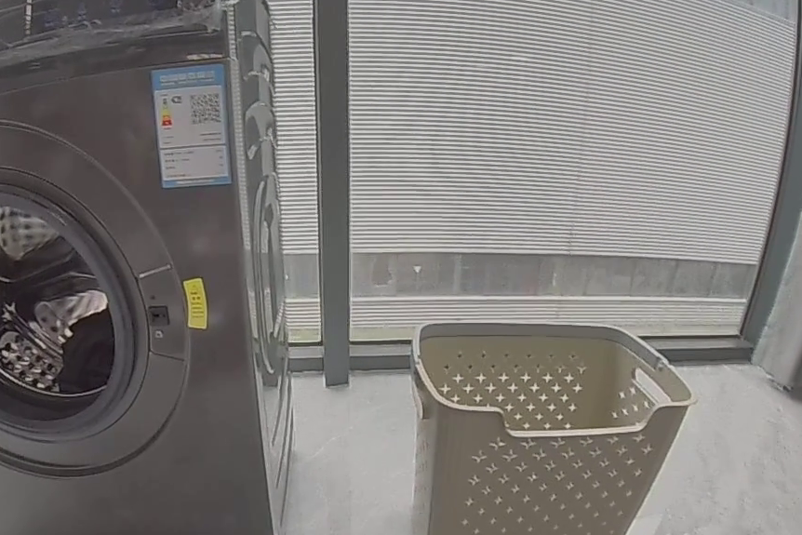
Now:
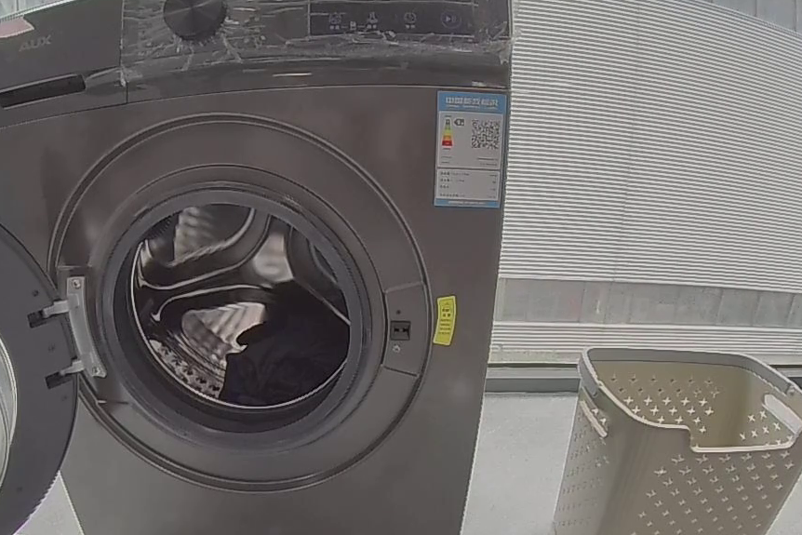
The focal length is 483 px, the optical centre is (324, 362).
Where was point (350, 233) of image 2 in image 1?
[96, 222]
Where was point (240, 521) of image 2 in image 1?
[64, 505]
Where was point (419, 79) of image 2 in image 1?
[132, 62]
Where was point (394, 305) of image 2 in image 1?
[149, 291]
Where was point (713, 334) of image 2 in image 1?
[619, 304]
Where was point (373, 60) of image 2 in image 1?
[88, 50]
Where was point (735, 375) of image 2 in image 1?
[604, 349]
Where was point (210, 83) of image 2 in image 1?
out of view
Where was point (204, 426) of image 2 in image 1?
[21, 415]
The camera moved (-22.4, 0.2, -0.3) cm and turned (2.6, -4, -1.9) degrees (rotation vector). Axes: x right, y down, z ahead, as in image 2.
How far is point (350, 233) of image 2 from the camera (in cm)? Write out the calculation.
Same point in image 1: (96, 222)
Lens distortion: too large to triangulate
Depth: about 48.4 cm
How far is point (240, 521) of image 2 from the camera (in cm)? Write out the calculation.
Same point in image 1: (64, 505)
Lens distortion: too large to triangulate
Depth: about 66.1 cm
